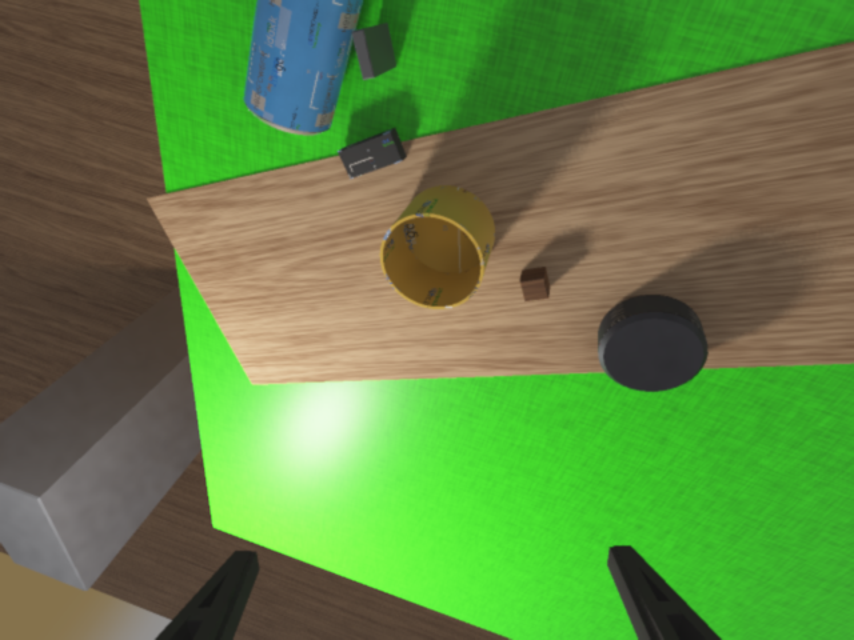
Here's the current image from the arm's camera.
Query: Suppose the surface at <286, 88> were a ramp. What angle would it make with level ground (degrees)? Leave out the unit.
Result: 15
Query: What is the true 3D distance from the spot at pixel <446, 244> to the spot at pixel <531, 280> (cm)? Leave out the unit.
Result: 8.1
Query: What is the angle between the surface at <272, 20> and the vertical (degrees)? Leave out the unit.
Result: 76
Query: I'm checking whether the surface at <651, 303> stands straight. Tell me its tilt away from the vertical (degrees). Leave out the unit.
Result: 0
